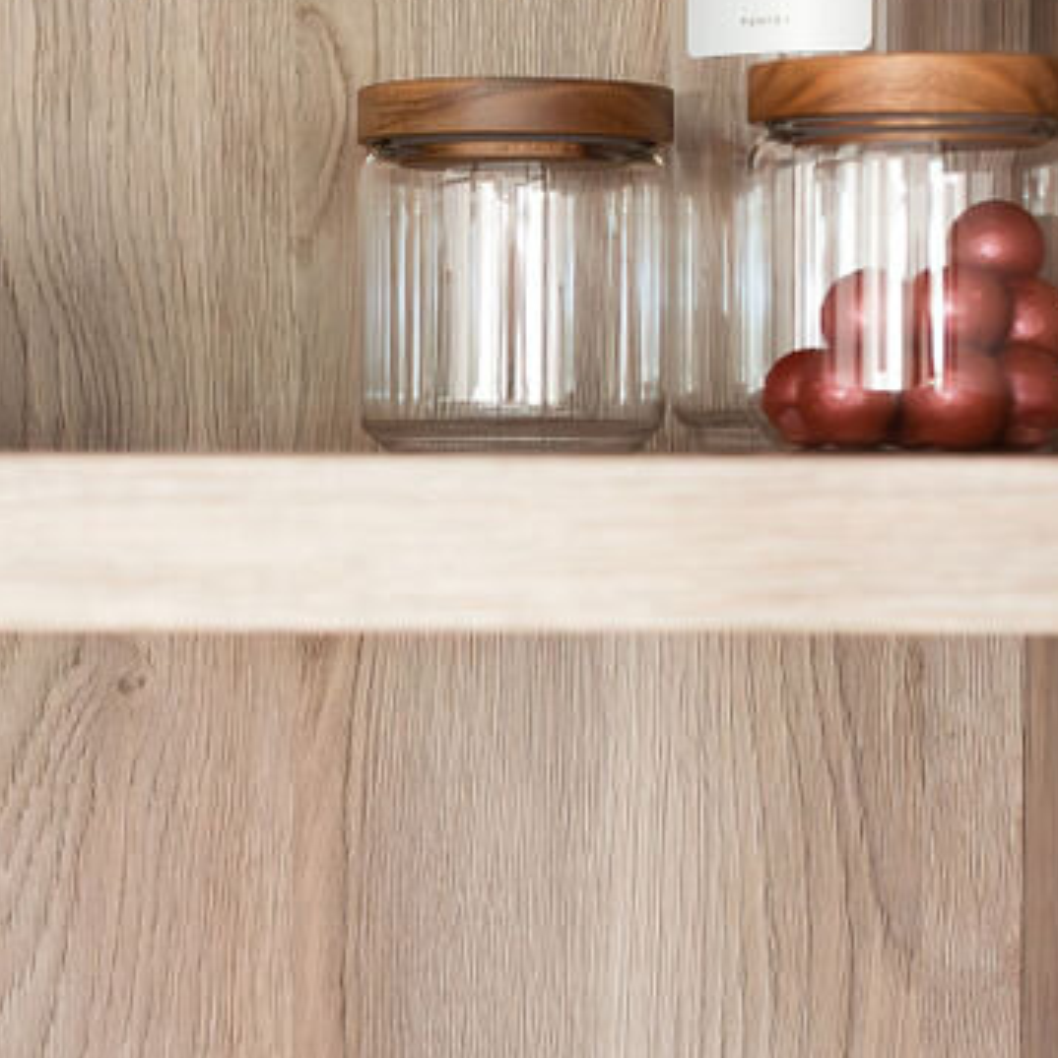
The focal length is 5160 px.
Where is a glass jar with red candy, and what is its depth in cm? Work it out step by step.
Location: (920, 249)
Edge pixels: (914, 57), (923, 447)
Size in the image = sqrt((923 - 914)^2 + (447 - 57)^2) = 390 px
Real size: about 10.7 cm
Depth = focal length * real size / size in the image = 5160 * 10.7 / 390 = 141.6 cm
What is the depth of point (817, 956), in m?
1.612
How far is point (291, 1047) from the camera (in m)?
1.605
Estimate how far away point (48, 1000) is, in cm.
160.4
